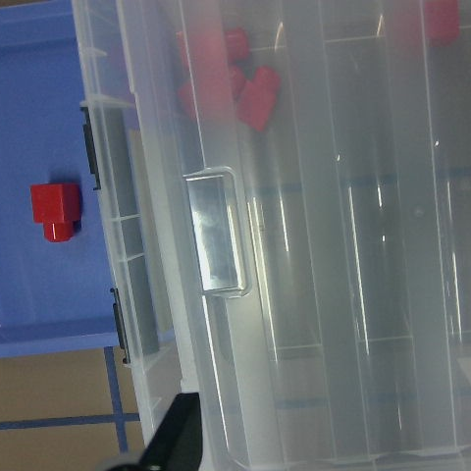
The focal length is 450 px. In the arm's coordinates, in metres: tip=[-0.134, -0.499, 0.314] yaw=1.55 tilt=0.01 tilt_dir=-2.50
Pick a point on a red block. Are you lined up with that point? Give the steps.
Red block: at (56, 208)
Spot straight below the gripper: (317, 260)
Gap right in the picture ≈ -0.249 m
Gap up in the picture ≈ 0.061 m
Picture right, in the arm's axes = (cos(yaw), sin(yaw)) = (cos(1.55), sin(1.55)) = (0.021, 1.000)
Picture up, in the arm's axes = (-sin(yaw), cos(yaw)) = (-1.000, 0.021)
Move = gap right · picture right + gap up · picture up = -0.249 · (0.021, 1.000) + 0.061 · (-1.000, 0.021) = (-0.066, -0.248) m
New position = tip + move = (-0.134, -0.499) + (-0.066, -0.248) = (-0.200, -0.747) m
Length of the move = √((-0.066)² + (-0.248)²) = 0.257 m
Lined up (within 0.02 m)? 0.257 ≥ 0.02, so no
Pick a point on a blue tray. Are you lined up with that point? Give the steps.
Blue tray: at (25, 118)
Spot straight below the gripper: (317, 260)
Gap right in the picture ≈ -0.287 m
Gap up in the picture ≈ 0.150 m
Picture right, in the arm's axes = (cos(yaw), sin(yaw)) = (cos(1.55), sin(1.55)) = (0.021, 1.000)
Picture up, in the arm's axes = (-sin(yaw), cos(yaw)) = (-1.000, 0.021)
Move = gap right · picture right + gap up · picture up = -0.287 · (0.021, 1.000) + 0.150 · (-1.000, 0.021) = (-0.156, -0.284) m
New position = tip + move = (-0.134, -0.499) + (-0.156, -0.284) = (-0.290, -0.783) m
Length of the move = √((-0.156)² + (-0.284)²) = 0.324 m
Lined up (within 0.02 m)? 0.324 ≥ 0.02, so no
